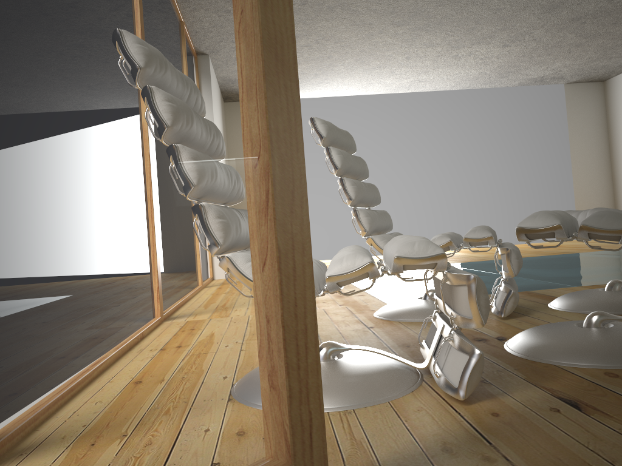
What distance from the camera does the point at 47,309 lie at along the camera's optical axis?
1.81ft

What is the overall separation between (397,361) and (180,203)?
103 cm

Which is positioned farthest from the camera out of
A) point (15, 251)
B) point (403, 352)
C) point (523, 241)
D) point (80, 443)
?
point (403, 352)

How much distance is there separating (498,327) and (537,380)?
28.7 inches

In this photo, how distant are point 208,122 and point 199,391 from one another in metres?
0.35

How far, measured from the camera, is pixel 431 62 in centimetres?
679

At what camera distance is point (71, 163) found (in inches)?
22.9

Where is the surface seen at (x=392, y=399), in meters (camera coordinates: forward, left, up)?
(1.32, -0.20, -0.45)

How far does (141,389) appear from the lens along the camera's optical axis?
625mm

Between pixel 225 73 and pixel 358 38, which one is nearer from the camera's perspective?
pixel 225 73

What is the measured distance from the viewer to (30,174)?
549mm

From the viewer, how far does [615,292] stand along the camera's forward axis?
2.36 metres

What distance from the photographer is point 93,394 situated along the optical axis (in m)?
0.58

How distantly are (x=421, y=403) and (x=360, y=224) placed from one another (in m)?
1.23

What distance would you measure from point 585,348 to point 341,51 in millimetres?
5129

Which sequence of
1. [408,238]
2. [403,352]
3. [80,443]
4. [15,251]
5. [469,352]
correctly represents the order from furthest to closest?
[403,352] > [408,238] > [469,352] > [80,443] > [15,251]

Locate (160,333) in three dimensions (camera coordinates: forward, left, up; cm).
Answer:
(65, 18, -14)

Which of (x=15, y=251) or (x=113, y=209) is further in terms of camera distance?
(x=113, y=209)

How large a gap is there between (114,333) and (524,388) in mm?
1087

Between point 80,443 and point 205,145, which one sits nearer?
point 80,443

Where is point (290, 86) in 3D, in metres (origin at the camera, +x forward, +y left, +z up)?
(0.85, 0.03, 0.21)

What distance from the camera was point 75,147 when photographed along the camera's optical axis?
59 centimetres

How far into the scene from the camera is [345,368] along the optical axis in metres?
1.44
